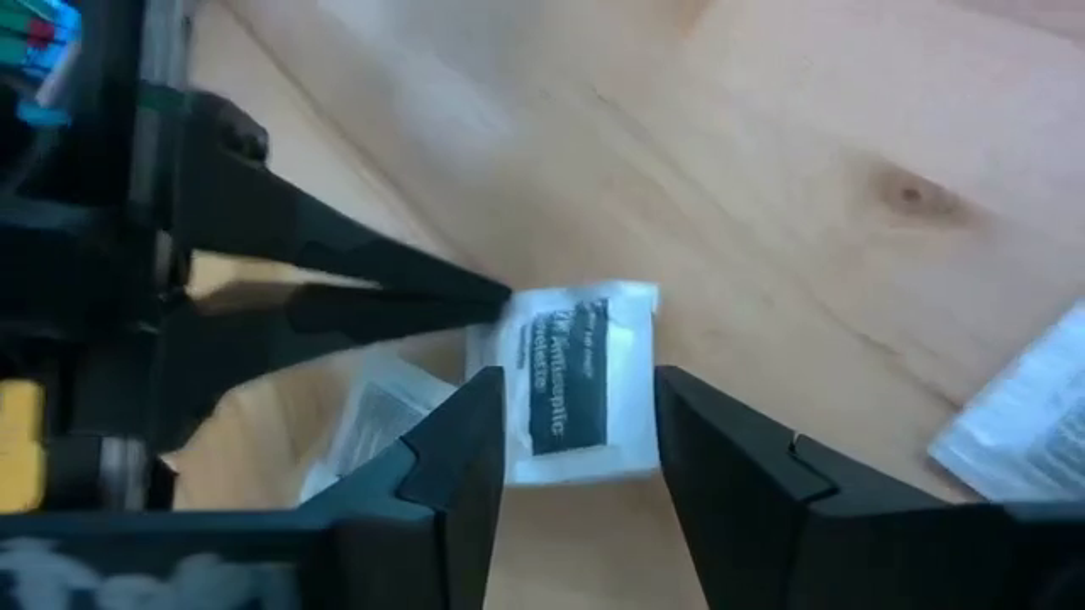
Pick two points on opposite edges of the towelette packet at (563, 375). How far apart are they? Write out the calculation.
True span ≈ 4.6 cm
Opposite edges: (563, 288), (563, 483)
Apparent span = 483 - 288 = 195 px
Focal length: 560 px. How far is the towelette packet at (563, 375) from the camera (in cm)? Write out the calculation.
Distance = focal length * true span / apparent span = 560 * 4.6 / 195 = 13.2 cm
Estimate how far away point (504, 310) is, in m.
0.143
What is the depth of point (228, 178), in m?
0.104
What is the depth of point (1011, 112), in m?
0.099
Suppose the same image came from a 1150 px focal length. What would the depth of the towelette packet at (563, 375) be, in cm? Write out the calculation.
Distance = focal length * true span / apparent span = 1150 * 4.6 / 195 = 27.1 cm
